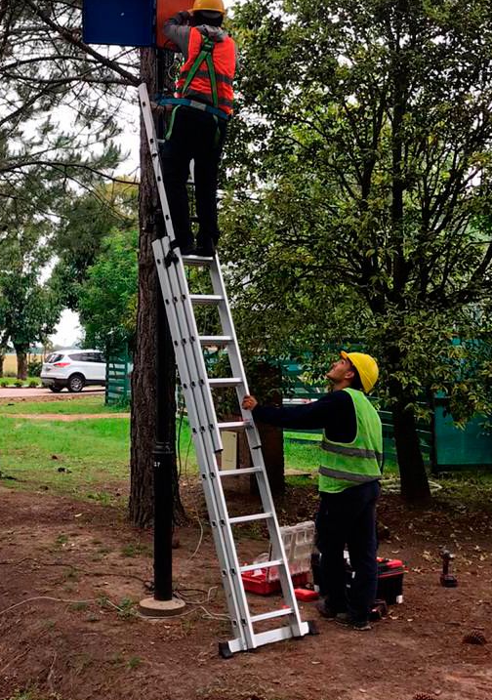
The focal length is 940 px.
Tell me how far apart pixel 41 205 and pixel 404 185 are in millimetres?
8916

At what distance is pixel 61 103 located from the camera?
14.6m

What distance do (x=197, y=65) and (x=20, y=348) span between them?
130 feet

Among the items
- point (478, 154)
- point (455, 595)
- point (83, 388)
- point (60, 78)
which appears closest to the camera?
point (455, 595)

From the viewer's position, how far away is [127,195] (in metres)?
20.2

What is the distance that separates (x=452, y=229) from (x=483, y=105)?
133 cm

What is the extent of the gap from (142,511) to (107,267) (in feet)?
68.0

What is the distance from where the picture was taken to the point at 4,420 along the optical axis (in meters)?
23.1

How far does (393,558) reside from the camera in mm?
8753

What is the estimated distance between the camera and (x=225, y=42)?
6250mm

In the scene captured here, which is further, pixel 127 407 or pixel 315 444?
pixel 127 407

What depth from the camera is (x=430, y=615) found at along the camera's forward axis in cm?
697

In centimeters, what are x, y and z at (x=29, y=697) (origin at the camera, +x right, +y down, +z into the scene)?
(-134, 214, 595)

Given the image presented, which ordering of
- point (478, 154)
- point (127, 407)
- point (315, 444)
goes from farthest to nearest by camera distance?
1. point (127, 407)
2. point (315, 444)
3. point (478, 154)

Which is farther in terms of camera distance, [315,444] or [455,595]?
[315,444]

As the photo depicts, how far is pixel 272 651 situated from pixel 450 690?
1.10 m

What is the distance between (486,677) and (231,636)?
5.32 ft

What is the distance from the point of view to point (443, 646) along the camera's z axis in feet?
20.3

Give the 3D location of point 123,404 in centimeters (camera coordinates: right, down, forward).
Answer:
(-357, 157, 2740)

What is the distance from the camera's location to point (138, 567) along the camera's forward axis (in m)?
8.05

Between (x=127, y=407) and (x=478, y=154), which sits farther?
(x=127, y=407)

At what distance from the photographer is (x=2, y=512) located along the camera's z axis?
10335mm

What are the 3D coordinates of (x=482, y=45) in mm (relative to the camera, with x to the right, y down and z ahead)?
(2450, -3156, 9697)
